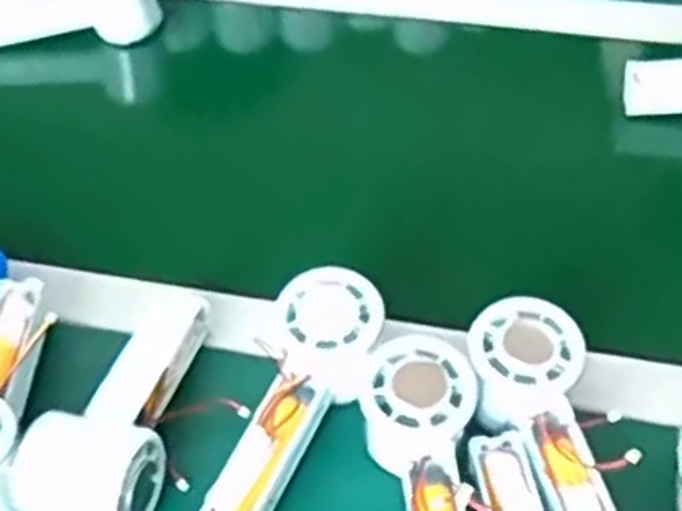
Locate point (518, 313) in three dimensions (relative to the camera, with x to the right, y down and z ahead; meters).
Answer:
(0.093, 0.030, 0.521)

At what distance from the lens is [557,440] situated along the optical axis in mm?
497

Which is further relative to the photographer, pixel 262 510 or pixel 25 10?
pixel 25 10

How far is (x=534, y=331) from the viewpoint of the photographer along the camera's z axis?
51.4cm

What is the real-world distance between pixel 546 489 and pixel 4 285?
33.2cm

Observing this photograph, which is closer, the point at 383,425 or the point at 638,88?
the point at 383,425

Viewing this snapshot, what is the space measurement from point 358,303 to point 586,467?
143mm

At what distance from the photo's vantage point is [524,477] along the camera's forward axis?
1.605 feet

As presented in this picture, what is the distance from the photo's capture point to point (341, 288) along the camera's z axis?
1.758ft

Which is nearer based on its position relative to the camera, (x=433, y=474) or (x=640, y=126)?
(x=433, y=474)

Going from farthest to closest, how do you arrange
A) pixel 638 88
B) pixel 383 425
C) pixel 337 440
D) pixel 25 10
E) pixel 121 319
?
pixel 25 10
pixel 638 88
pixel 121 319
pixel 337 440
pixel 383 425

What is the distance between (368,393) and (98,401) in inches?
5.63

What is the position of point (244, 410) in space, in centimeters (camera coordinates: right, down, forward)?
(-5.3, 8.6, 54.7)

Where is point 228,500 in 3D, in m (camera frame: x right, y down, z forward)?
(-0.056, 0.122, 0.489)

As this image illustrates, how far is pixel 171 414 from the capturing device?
1.780 feet

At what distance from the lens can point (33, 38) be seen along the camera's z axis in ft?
2.571

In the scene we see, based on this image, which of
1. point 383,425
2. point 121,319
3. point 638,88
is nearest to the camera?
point 383,425

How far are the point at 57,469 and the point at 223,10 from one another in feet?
1.550

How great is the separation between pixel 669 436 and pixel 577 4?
39.1 cm

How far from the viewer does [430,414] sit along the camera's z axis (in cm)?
48.6

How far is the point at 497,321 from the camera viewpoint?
519mm

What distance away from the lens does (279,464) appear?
501 mm

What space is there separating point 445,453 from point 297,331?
0.101 m
